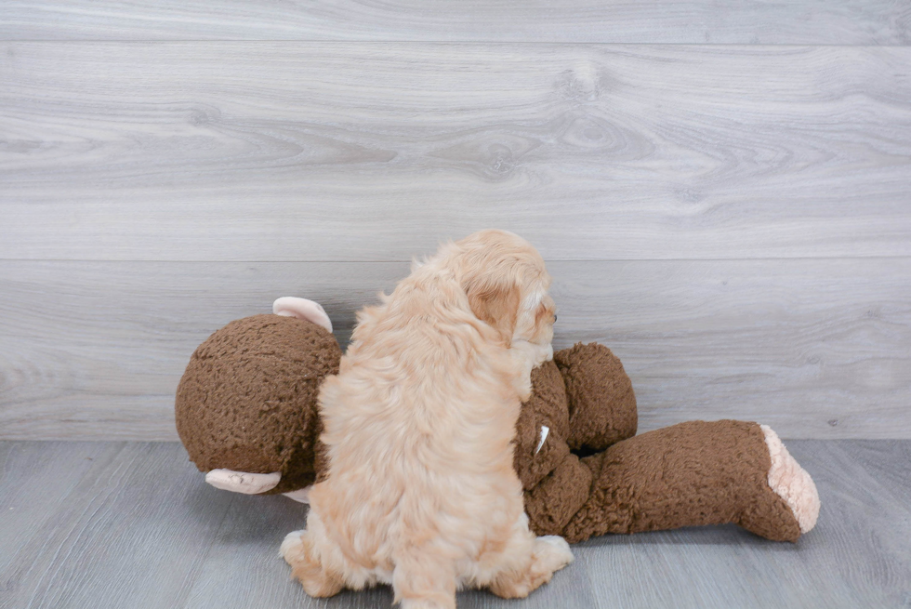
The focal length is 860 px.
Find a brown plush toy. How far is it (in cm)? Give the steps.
Location: (552, 437)
Endpoints: (180, 386), (817, 497)
Apparent size = sqrt((817 - 180)^2 + (497 - 386)^2) = 647 px
Actual size: about 54.0 cm
Depth = focal length * actual size / apparent size = 860 * 54.0 / 647 = 71.8 cm
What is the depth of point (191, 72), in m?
0.77
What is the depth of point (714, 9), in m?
0.76
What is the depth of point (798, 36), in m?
0.77
